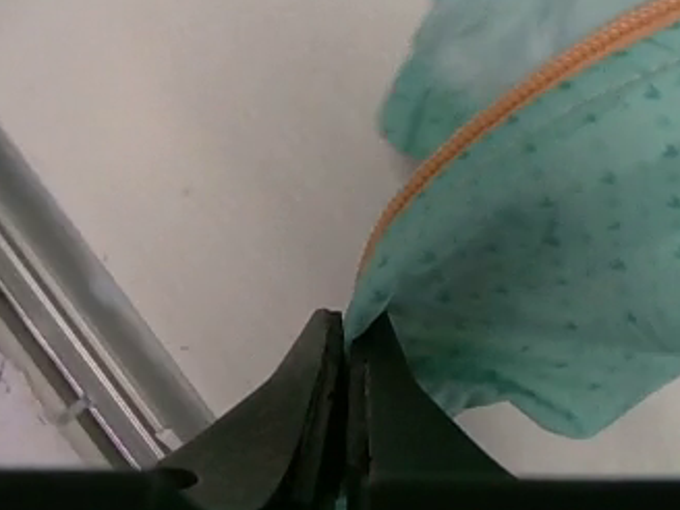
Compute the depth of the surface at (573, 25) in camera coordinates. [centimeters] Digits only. 18.5
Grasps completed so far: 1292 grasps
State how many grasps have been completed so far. So far, 1292 grasps have been completed.
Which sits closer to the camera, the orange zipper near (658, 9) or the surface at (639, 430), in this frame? orange zipper near (658, 9)
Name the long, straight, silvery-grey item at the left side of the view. a metal rail
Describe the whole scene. A dark gripper is pinching the edge of a teal fabric item with small dark marks and an orange zipper-like trim. The fabric spreads to the right over a pale, plain surface. A grey metal rail runs diagonally along the lower left.
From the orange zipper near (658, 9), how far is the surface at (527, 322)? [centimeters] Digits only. 7.6
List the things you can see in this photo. gripper jaws, patterned fabric, pale surface, metal rail
